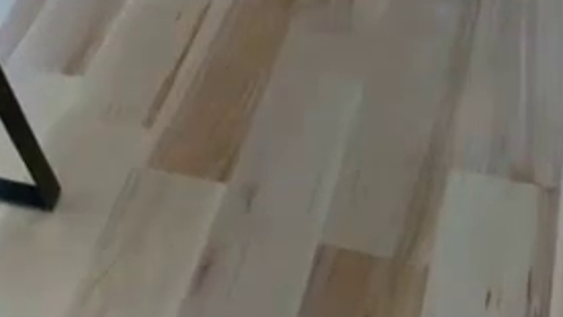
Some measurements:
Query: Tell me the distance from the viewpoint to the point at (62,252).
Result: 0.259 m.
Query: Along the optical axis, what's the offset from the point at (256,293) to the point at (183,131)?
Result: 0.051 m behind.
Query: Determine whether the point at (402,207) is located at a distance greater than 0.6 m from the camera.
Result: Nope.
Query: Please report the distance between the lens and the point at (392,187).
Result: The point at (392,187) sits about 0.278 m away.
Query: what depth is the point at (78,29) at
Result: The point at (78,29) sits about 0.343 m away.
